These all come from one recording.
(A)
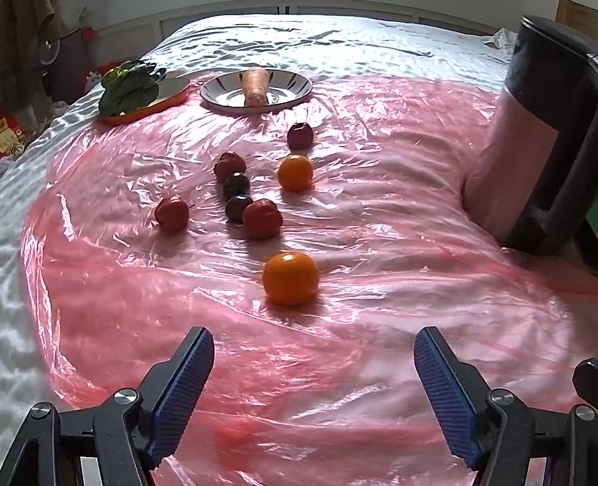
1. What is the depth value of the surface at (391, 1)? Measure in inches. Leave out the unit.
59.3
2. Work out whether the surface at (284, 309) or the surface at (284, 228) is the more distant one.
surface at (284, 228)
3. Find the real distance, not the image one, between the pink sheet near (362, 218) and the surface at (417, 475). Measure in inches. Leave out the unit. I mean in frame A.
8.4
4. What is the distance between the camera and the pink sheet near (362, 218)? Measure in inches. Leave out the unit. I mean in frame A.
11.2
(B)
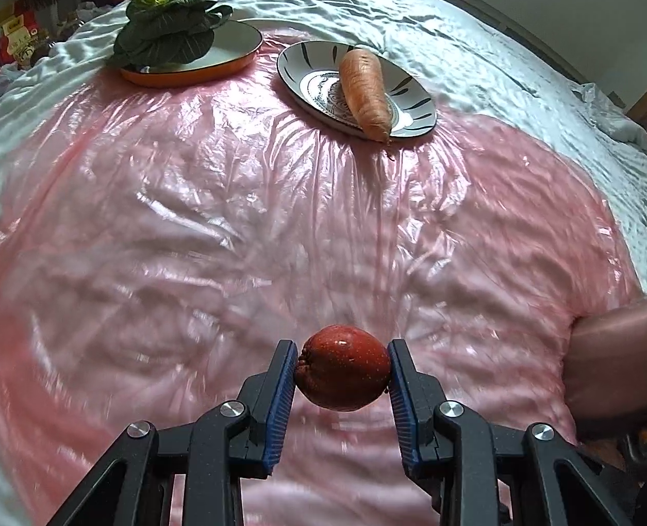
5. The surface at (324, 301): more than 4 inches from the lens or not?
yes
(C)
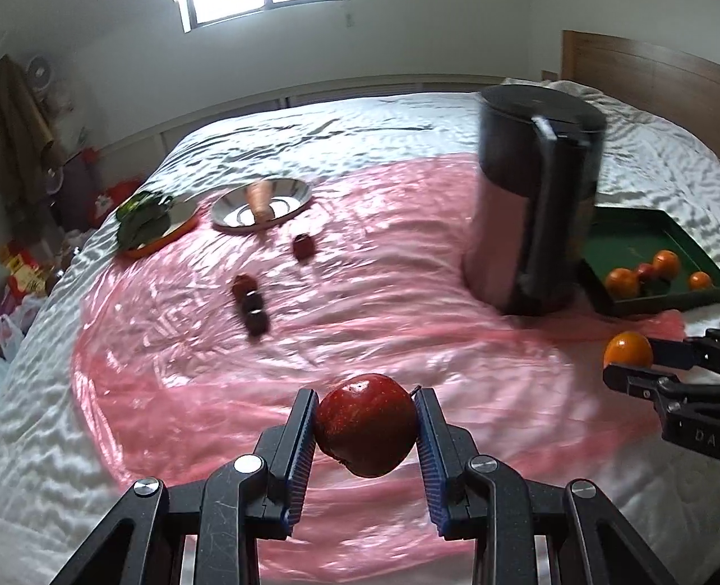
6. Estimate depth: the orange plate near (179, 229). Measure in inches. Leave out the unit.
21.0
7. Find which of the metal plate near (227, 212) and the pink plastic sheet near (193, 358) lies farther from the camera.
metal plate
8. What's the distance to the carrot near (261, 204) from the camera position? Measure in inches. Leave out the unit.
20.5
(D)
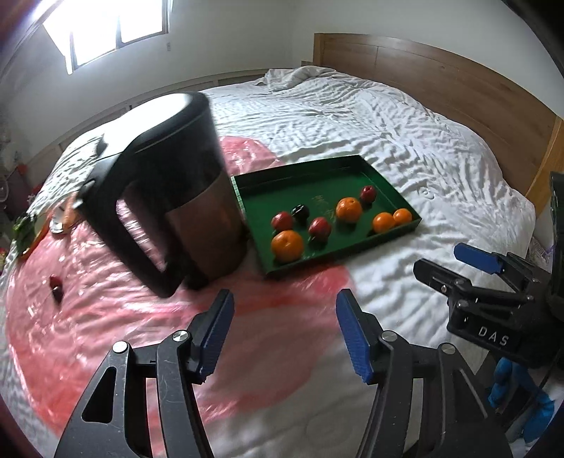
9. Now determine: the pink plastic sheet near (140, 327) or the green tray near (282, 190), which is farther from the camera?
green tray
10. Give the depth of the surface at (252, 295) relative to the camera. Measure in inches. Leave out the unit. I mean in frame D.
10.6
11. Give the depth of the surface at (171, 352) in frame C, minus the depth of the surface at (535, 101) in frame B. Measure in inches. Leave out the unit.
-8.4
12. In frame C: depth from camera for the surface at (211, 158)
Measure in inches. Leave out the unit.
34.5
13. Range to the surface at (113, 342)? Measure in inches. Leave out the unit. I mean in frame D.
7.7
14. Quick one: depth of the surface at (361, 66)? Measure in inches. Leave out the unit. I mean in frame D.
40.7
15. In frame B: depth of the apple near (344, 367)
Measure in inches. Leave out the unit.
3.8
